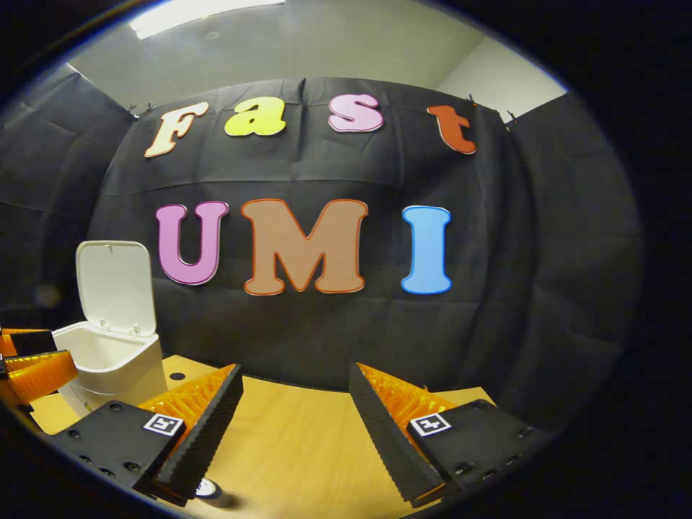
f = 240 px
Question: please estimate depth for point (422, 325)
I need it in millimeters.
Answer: 586

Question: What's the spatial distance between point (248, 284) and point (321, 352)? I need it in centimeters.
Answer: 28.0

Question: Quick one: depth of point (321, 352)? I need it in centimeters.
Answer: 57.3

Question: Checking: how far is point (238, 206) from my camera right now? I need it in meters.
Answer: 0.584

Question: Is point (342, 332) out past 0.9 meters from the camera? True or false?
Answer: false

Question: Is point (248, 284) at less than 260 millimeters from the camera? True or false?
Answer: false

